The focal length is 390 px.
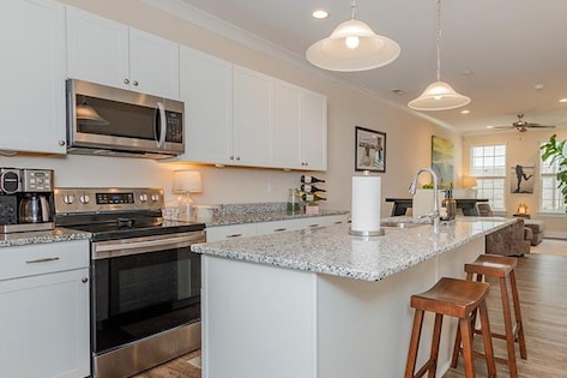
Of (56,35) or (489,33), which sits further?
(489,33)

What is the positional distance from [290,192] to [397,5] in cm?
223

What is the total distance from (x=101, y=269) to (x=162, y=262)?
40 cm

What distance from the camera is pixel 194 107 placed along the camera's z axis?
3265mm

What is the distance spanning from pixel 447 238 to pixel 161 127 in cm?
210

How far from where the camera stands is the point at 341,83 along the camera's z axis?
532cm

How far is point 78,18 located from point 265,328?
2.29 metres

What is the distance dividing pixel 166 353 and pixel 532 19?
403 centimetres

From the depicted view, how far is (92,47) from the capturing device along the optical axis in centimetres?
269

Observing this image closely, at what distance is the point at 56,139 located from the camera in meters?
2.53

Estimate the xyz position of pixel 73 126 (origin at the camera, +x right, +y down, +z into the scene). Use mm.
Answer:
(-1284, -378, 2547)

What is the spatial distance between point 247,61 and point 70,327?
284 centimetres

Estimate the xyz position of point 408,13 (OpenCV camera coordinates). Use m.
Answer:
(1.07, -1.48, 3.36)

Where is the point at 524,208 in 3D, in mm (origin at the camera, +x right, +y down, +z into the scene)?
(5911, 470, 9213)

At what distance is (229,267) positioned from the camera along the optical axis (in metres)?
1.65

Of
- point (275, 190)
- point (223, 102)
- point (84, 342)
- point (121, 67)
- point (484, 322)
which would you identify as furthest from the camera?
point (275, 190)

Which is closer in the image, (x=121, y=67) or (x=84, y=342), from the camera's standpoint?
(x=84, y=342)

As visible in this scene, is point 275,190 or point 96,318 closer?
point 96,318

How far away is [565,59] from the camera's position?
4.33 m

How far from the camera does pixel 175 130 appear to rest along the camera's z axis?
3.04 metres

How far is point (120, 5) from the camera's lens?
121 inches

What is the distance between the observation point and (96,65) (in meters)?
2.71

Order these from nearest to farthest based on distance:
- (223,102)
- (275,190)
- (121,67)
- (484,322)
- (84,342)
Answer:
1. (484,322)
2. (84,342)
3. (121,67)
4. (223,102)
5. (275,190)
